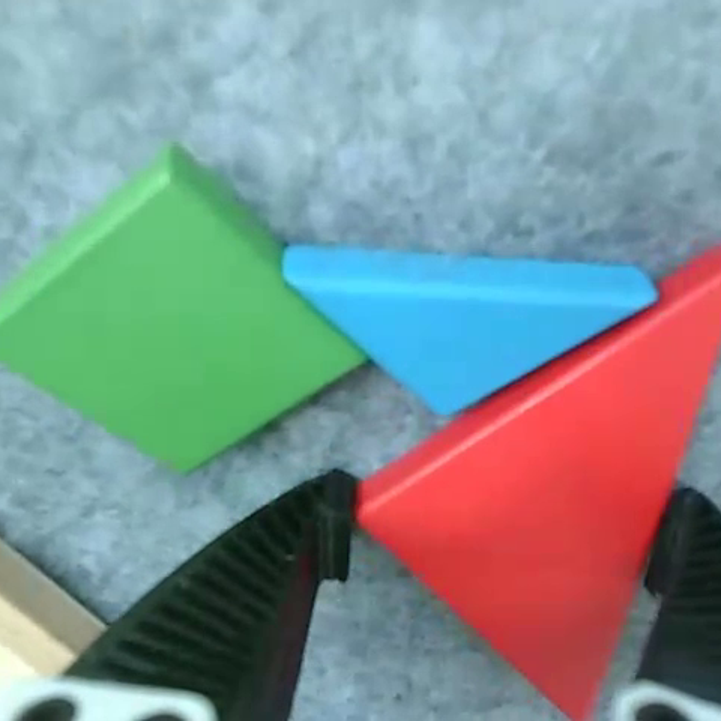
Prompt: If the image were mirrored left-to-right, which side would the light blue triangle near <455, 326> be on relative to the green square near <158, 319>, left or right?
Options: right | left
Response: left

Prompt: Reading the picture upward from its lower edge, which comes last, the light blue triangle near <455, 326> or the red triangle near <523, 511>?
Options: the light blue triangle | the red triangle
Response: the light blue triangle

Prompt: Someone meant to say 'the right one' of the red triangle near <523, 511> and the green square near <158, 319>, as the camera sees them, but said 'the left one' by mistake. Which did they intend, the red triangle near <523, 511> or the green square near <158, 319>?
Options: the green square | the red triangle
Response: the red triangle

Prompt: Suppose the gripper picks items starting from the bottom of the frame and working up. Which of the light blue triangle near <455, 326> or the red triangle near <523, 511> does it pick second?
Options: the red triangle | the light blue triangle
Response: the light blue triangle

